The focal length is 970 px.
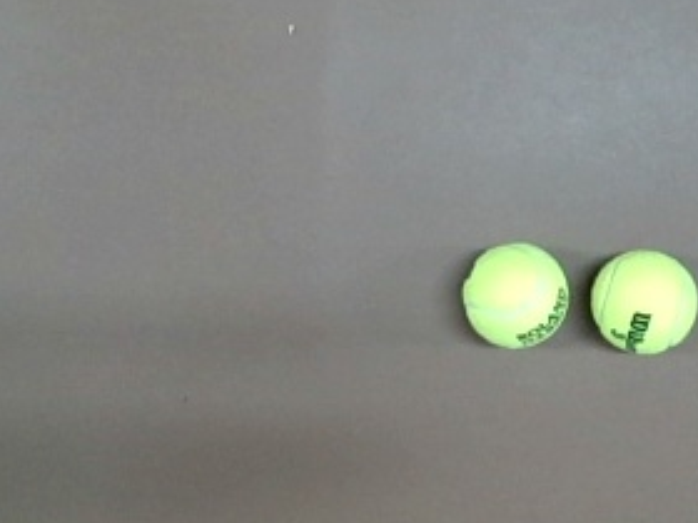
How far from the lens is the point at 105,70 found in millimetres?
656

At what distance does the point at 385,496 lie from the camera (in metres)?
0.668

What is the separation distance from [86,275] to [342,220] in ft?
0.584

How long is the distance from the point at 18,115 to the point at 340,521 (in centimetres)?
35.0

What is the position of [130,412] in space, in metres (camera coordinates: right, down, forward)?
(-0.148, 0.104, 0.678)

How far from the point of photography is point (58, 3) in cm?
65.5

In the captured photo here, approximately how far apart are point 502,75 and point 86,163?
0.929ft

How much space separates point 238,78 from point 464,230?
0.593 feet

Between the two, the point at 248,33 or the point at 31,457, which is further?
the point at 31,457

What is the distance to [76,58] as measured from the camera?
65.7 cm

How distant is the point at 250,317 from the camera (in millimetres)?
664

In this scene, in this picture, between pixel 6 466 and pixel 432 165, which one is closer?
pixel 432 165

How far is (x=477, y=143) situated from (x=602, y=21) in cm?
11.4

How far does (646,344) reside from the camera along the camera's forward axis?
1.924 ft

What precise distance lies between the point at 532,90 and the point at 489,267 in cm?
12.7

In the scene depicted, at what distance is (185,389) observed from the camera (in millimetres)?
673

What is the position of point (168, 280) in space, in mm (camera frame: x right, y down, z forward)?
(-120, 13, 666)

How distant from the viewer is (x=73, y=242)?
670 millimetres

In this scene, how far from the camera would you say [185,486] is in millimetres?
680

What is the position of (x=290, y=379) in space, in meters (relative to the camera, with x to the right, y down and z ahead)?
(-0.039, 0.081, 0.665)
